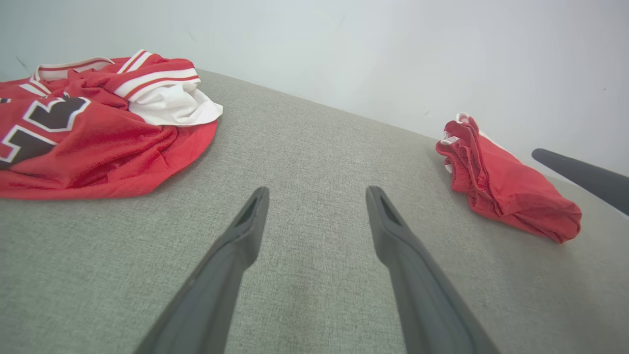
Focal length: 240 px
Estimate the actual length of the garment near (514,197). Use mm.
192 millimetres
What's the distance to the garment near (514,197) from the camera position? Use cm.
26.3 centimetres
